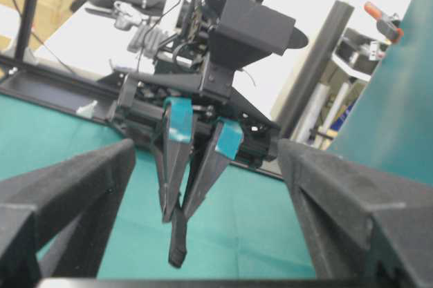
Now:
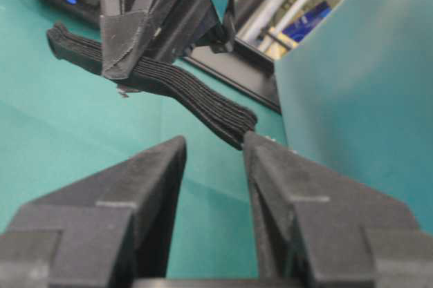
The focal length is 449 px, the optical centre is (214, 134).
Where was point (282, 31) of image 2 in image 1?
[330, 127]
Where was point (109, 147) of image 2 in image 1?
[201, 238]
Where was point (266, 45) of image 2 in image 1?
[319, 143]
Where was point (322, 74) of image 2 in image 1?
[358, 155]
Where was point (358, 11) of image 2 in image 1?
[373, 100]
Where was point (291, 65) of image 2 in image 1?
[333, 154]
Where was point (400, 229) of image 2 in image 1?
on the gripper
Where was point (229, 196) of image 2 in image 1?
[300, 264]
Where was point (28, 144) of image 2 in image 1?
[146, 243]
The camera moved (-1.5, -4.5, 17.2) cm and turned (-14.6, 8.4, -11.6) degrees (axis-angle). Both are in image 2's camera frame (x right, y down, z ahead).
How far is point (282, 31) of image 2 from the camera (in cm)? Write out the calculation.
Match in image 1: (330, 127)
Lens distortion: small
With the camera's turn undone = (330, 127) rotated by (14.6, -8.4, 11.6) degrees = (275, 29)
Parallax in x = 275 − 282 = -7 px, too small to triangulate
Depth ≈ 263.5 cm
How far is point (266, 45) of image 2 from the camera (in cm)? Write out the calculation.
Match in image 1: (319, 143)
Lens distortion: small
With the camera's turn undone = (319, 143) rotated by (14.6, -8.4, 11.6) degrees = (261, 43)
Parallax in x = 261 − 266 = -5 px, too small to triangulate
Depth ≈ 269.6 cm
